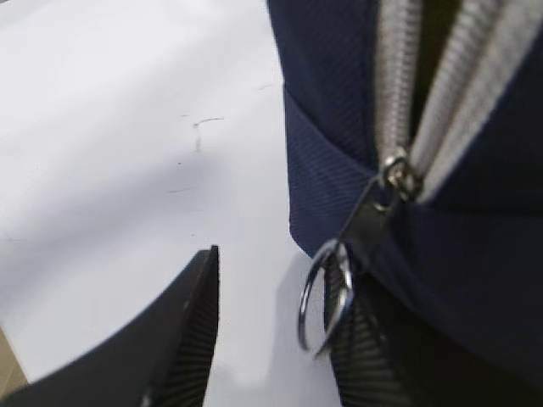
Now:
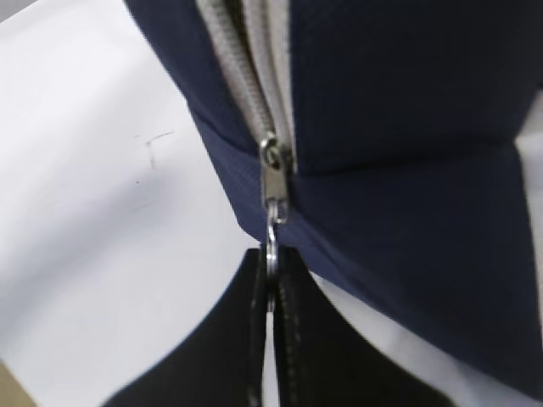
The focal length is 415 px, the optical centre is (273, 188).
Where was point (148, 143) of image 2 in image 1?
[196, 125]
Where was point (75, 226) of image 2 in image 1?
[106, 198]
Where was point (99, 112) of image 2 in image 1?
[149, 84]
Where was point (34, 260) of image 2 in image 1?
[56, 225]
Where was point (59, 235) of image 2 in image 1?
[88, 203]
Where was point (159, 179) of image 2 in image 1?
[203, 164]
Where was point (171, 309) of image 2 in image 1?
hidden
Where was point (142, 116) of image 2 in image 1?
[193, 96]
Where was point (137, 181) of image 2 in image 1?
[179, 162]
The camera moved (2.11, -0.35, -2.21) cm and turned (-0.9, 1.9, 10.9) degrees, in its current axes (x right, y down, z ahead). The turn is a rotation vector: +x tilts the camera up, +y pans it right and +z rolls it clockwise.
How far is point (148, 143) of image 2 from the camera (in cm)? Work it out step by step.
Same point in image 1: (196, 125)
Lens distortion: small
With the camera's turn undone = (196, 125) rotated by (0.9, -1.9, -10.9) degrees = (170, 135)
Parallax in x = 170 - 148 = 22 px
Pixels from centre = 170 - 273 = -103 px
Depth = (focal length * move right - pixels from centre * move ahead) / parallax = (415 * 2.11 - (-103) * (-2.21)) / 22 = (875.65 - 227.63) / 22 = 648.02 / 22 = 29.5 cm
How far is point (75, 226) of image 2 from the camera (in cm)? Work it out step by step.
Same point in image 1: (106, 198)
Lens distortion: small
With the camera's turn undone = (106, 198) rotated by (0.9, -1.9, -10.9) degrees = (94, 225)
Parallax in x = 94 - 75 = 19 px
Pixels from centre = 94 - 273 = -179 px
Depth = (focal length * move right - pixels from centre * move ahead) / parallax = (415 * 2.11 - (-179) * (-2.21)) / 19 = (875.65 - 395.59) / 19 = 480.06 / 19 = 25.3 cm
